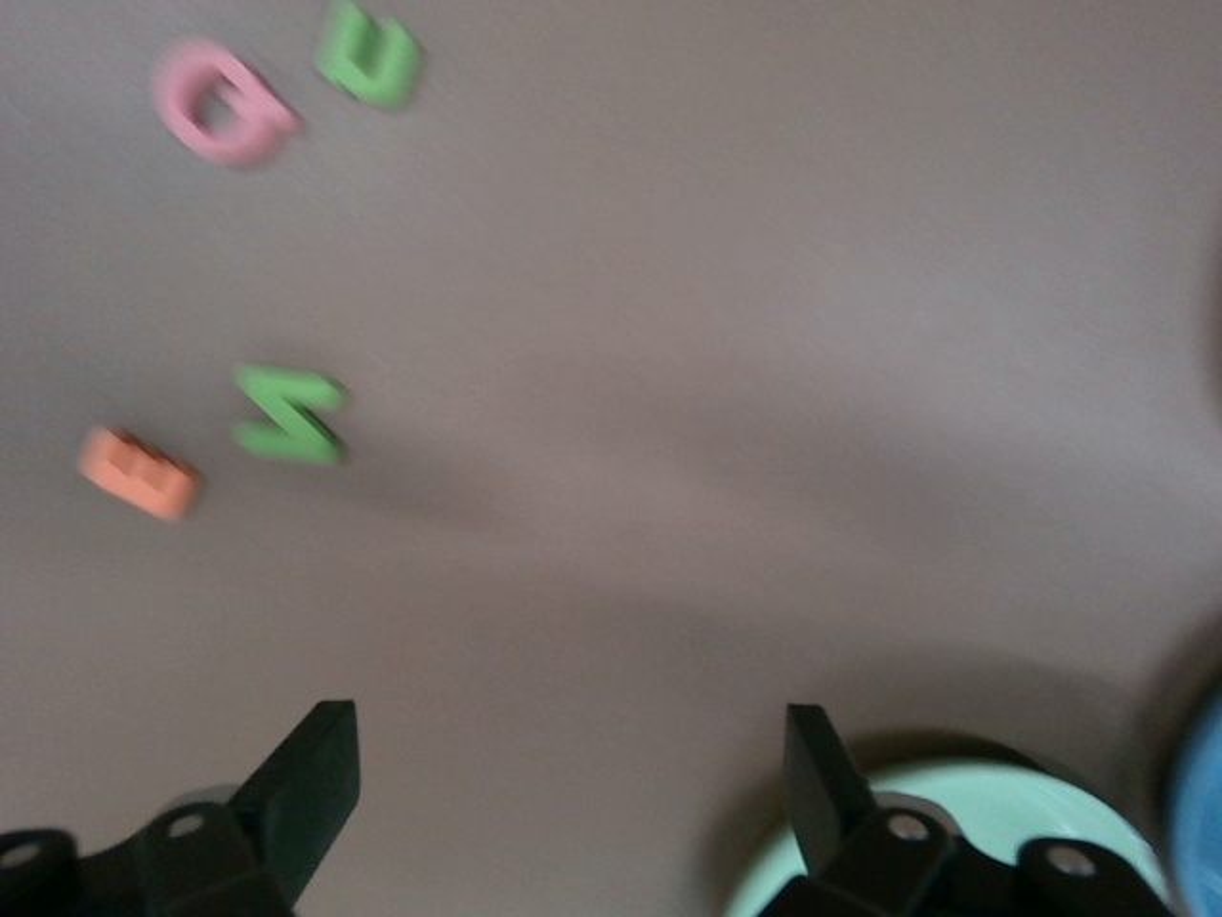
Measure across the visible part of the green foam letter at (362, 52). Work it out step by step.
True span ≈ 3.1 cm
Edge pixels: (323, 35), (413, 76)
Span in the image = sqrt((413 - 323)^2 + (76 - 35)^2) = 99 px
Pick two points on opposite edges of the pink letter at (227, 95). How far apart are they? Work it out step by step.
True span ≈ 3.2 cm
Edge pixels: (183, 140), (253, 70)
Span in the image = sqrt((253 - 183)^2 + (140 - 70)^2) = 99 px
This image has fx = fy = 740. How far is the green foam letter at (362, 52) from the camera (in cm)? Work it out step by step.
Distance from the camera = focal length * true span / span in the image = 740 * 3.1 / 99 = 23.2 cm
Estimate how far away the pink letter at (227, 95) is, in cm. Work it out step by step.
Distance from the camera = focal length * true span / span in the image = 740 * 3.2 / 99 = 23.9 cm
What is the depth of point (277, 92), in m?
0.24
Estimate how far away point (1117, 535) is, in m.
0.30
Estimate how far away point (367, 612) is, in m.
0.29
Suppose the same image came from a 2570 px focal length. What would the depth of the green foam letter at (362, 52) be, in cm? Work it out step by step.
Distance from the camera = focal length * true span / span in the image = 2570 * 3.1 / 99 = 80.5 cm
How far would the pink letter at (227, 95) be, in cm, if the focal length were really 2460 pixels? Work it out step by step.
Distance from the camera = focal length * true span / span in the image = 2460 * 3.2 / 99 = 79.5 cm
